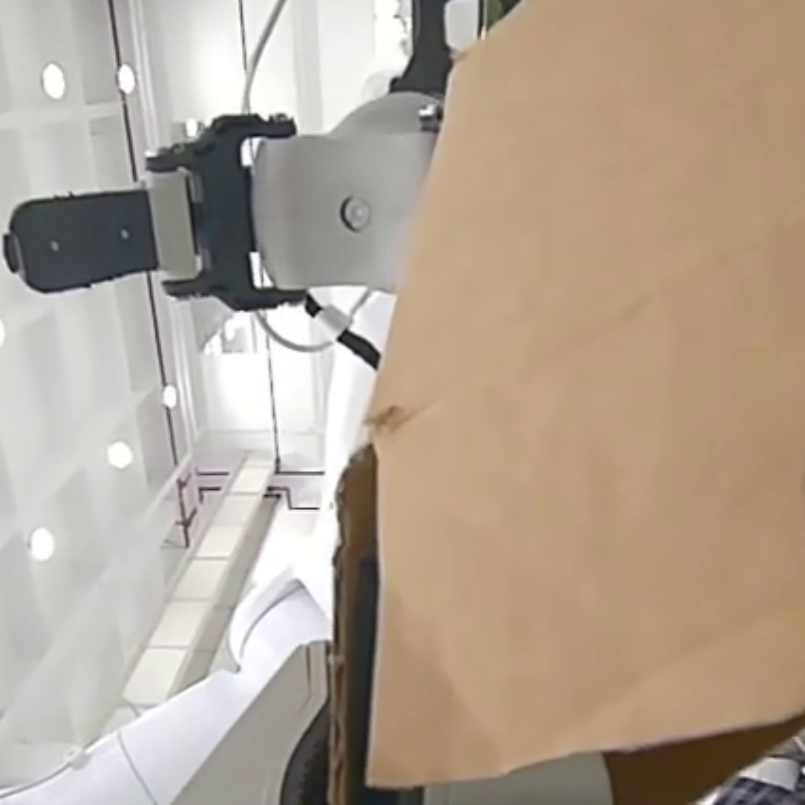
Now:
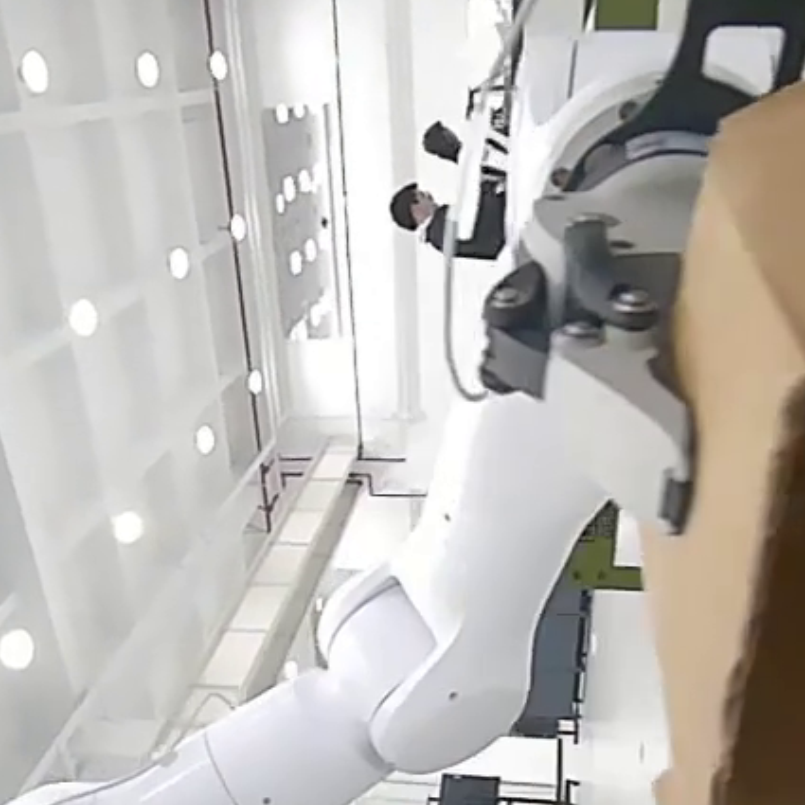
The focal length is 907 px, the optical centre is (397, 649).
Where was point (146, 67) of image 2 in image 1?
[52, 78]
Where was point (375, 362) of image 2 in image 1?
[291, 377]
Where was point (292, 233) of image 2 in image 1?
hidden
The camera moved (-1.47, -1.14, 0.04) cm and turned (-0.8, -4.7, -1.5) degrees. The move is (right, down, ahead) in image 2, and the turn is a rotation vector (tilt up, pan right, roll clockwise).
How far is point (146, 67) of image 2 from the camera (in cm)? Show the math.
Same point in image 1: (52, 78)
Lens distortion: too large to triangulate
Depth by eye ≈ 611.3 cm
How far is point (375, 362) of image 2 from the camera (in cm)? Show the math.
Same point in image 1: (291, 377)
Lens distortion: small
Corrected for the turn = (291, 377) rotated by (0.8, 4.7, 1.5) degrees = (373, 363)
Disparity in x = 373 - 375 = -2 px, too small to triangulate
Depth by eye ≈ 685.1 cm
